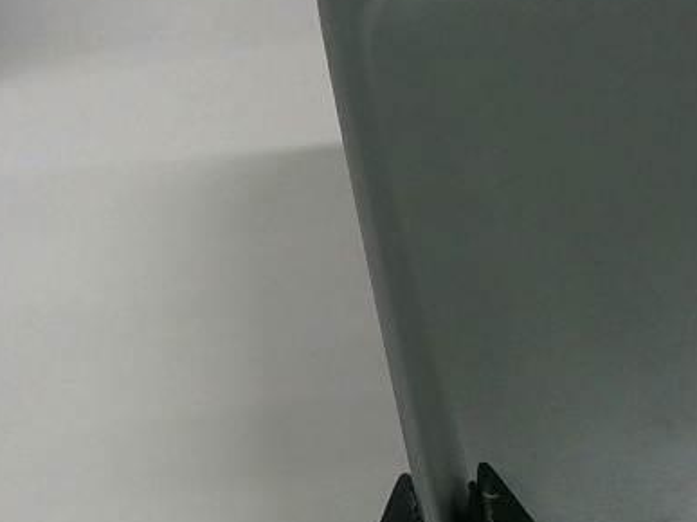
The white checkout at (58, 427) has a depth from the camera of 0.170 metres.
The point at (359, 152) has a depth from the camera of 0.126 metres.
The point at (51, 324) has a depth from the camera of 0.186 metres.
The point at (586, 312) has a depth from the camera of 0.115 metres.
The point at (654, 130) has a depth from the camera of 0.137 metres.
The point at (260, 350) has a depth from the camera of 0.181 metres.
